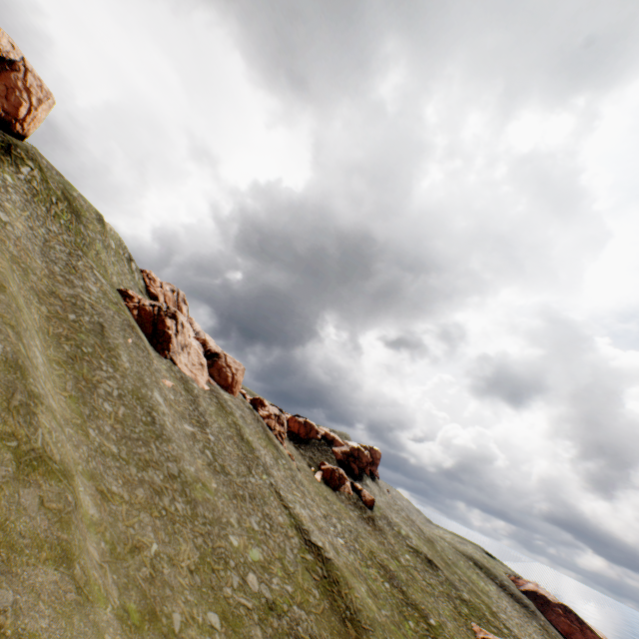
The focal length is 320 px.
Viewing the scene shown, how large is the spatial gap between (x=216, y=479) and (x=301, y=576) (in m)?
11.9

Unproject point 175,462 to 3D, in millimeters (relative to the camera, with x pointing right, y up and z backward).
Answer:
(-12143, -12059, -26891)

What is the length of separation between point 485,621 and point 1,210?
293ft

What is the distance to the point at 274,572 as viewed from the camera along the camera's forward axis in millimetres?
27469

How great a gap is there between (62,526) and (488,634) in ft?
219

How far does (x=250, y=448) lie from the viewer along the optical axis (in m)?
42.8

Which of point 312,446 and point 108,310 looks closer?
point 108,310

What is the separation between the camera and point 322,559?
33938 mm

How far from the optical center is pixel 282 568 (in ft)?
94.2

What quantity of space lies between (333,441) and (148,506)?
59215 millimetres

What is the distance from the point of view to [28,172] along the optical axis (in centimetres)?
3856

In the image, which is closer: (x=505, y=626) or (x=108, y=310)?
(x=108, y=310)

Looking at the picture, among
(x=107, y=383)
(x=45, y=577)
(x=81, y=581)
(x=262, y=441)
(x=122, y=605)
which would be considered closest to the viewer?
(x=45, y=577)

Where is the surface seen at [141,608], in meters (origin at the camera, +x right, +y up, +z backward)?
(-8.75, -14.19, -15.69)

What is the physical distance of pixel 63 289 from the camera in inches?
1243

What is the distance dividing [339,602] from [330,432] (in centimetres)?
4850

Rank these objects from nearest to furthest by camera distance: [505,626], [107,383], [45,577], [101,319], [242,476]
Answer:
[45,577]
[107,383]
[101,319]
[242,476]
[505,626]

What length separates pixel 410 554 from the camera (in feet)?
193

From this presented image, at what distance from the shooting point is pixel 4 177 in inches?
1362

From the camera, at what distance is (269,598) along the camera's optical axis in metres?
24.6

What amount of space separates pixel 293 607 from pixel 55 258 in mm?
41067

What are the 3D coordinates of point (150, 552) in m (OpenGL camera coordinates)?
(-9.88, -13.61, -18.66)

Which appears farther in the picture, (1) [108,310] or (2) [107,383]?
(1) [108,310]
